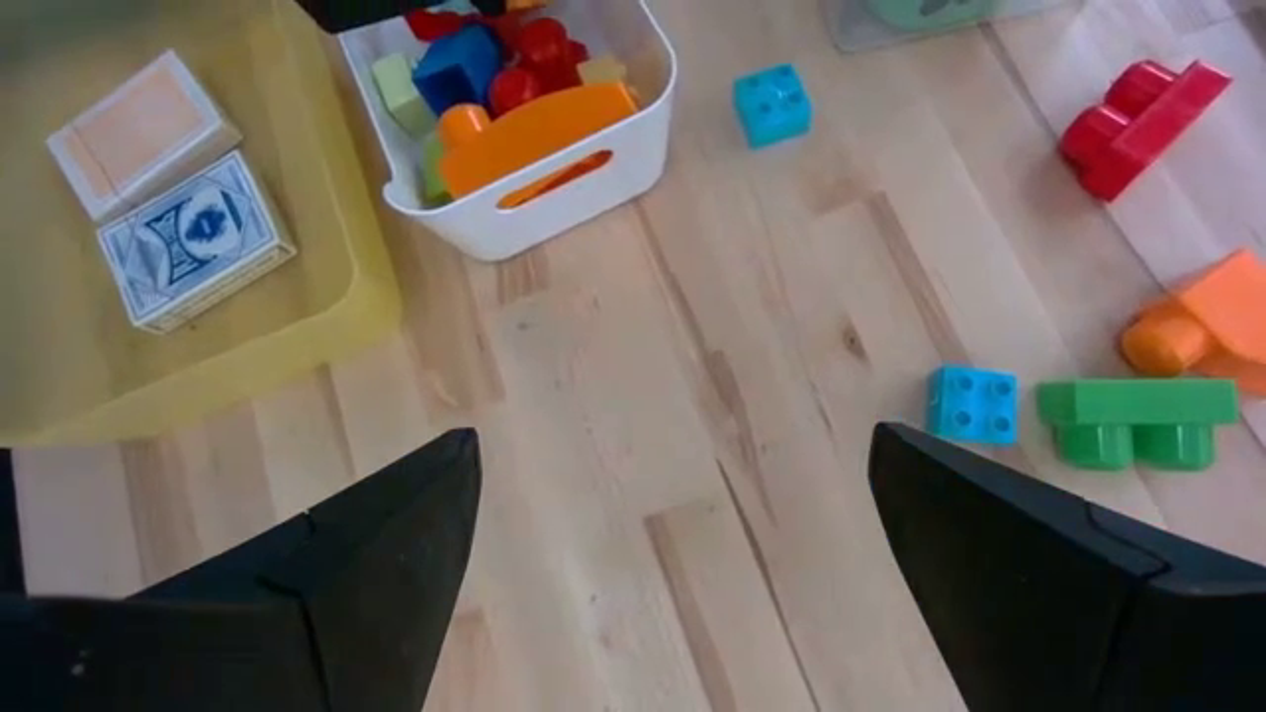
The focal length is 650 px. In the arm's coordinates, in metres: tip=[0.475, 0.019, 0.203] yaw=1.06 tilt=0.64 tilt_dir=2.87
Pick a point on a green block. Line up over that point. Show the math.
Green block: pixel (1134, 420)
Going straight down, the gripper lands at: (726, 500)
Gap right in the picture ≈ 0.171 m
Gap up in the picture ≈ 0.030 m
Picture right, in the arm's axes = (cos(yaw), sin(yaw)) = (cos(1.06), sin(1.06)) = (0.489, 0.872)
Picture up, in the arm's axes = (-sin(yaw), cos(yaw)) = (-0.872, 0.489)
Move = gap right × picture right + gap up × picture up = 0.171 × (0.489, 0.872) + 0.030 × (-0.872, 0.489) = (0.057, 0.164) m
Goal = tip + move = (0.475, 0.019) + (0.057, 0.164) = (0.532, 0.183) m
Length of the move = √(0.057² + 0.164²) = 0.174 m
Lined up before the move (within 0.02 m)? 0.174 ≥ 0.02, so no
